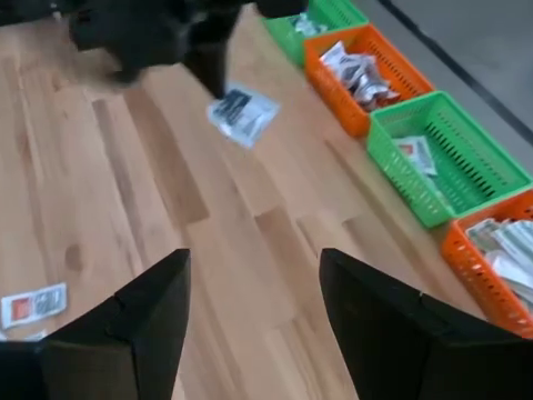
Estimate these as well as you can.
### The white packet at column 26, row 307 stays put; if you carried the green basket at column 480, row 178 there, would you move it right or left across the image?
left

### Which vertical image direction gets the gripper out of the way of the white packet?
up

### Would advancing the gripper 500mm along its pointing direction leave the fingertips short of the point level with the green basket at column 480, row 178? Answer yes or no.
No.

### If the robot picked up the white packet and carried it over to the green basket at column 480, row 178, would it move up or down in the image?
up

